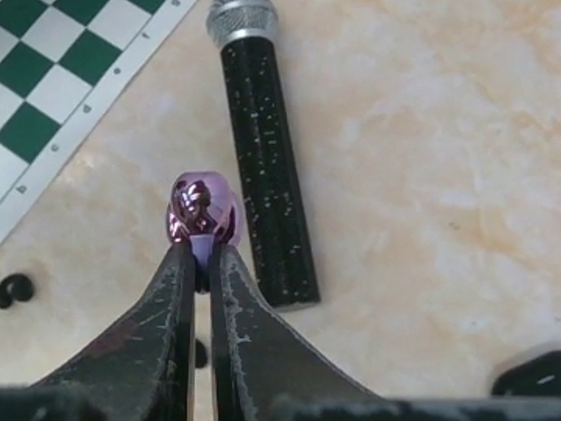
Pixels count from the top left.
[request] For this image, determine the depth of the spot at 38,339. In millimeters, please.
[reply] Approximately 438 millimeters
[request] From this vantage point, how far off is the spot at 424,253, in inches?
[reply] Approximately 18.3 inches
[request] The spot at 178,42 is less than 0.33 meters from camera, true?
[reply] No
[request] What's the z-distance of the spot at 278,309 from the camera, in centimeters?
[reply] Approximately 42.3 centimeters
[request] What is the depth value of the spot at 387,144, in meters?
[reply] Approximately 0.487 meters
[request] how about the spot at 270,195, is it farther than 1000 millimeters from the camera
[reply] No
